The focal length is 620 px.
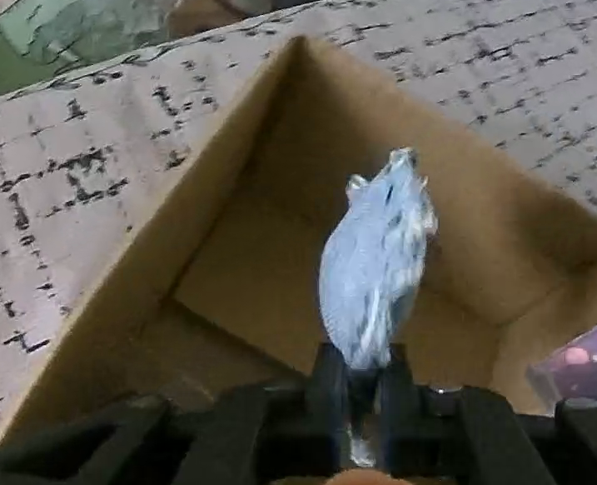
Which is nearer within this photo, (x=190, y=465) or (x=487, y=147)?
(x=190, y=465)

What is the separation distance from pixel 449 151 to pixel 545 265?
0.209 feet

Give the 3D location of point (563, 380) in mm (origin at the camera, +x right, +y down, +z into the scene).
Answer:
(65, 35, 143)

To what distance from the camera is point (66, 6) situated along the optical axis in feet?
2.772

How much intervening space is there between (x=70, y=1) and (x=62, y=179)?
73.1cm

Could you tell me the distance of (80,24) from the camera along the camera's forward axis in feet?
2.752

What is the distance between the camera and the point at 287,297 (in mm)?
256

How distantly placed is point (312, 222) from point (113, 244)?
0.087 meters

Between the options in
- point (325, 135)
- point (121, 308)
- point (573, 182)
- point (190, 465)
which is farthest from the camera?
point (573, 182)

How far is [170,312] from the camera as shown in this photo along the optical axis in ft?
0.782

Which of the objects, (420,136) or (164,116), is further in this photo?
(164,116)

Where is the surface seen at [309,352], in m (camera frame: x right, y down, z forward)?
(0.004, 0.044, 0.246)

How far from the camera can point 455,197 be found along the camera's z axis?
0.230 meters

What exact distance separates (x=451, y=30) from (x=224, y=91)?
0.164 m

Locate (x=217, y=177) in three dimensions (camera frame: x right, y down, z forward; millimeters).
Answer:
(-28, -22, 215)

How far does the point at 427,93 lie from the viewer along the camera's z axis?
0.342 m

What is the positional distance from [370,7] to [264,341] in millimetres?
221

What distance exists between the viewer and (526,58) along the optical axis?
38.7 centimetres

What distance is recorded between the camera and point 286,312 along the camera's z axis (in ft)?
0.828

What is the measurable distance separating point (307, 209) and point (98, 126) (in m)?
0.102

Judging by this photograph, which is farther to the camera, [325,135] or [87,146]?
[87,146]

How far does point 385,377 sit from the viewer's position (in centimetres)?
10.9

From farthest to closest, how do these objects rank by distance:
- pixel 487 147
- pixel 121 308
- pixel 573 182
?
pixel 573 182, pixel 487 147, pixel 121 308
